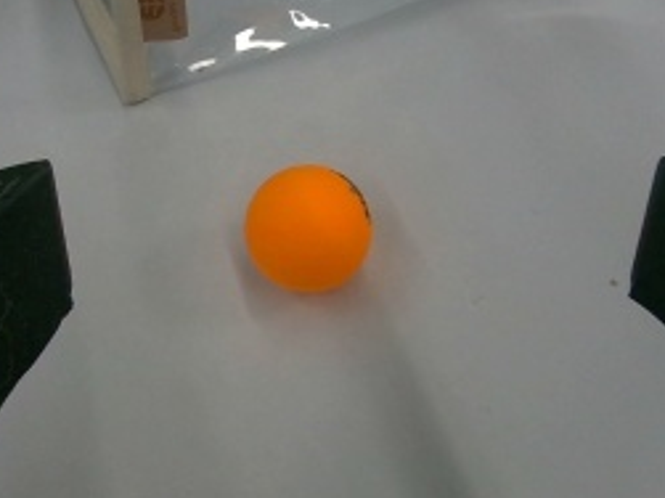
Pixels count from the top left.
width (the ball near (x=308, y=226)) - 39 mm.
